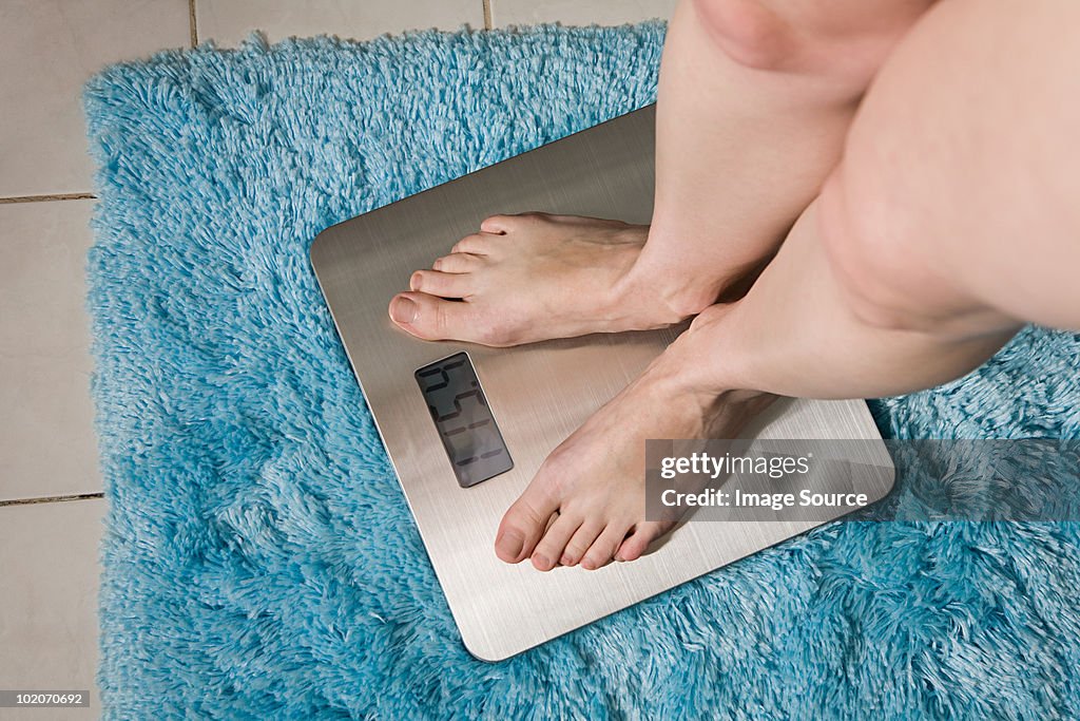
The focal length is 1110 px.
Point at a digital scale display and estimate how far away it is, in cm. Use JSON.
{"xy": [463, 419], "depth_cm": 75.0}
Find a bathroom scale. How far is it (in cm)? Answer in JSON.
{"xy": [527, 396], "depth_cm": 75.5}
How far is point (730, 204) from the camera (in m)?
0.593
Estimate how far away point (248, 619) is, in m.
0.753
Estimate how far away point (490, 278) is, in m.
0.748
